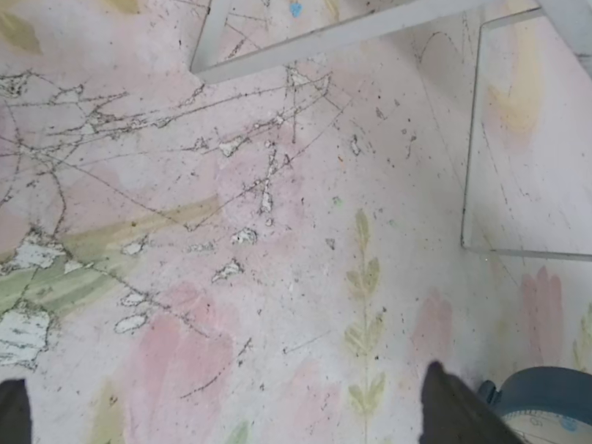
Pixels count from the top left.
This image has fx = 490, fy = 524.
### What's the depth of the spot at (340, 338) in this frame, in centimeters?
32.1 cm

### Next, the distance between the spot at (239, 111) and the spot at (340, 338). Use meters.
0.145 m

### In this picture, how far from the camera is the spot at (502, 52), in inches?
20.0 in

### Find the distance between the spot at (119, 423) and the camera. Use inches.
8.6 in

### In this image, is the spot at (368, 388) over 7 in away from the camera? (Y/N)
Y

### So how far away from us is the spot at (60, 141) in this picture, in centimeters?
19.1 cm

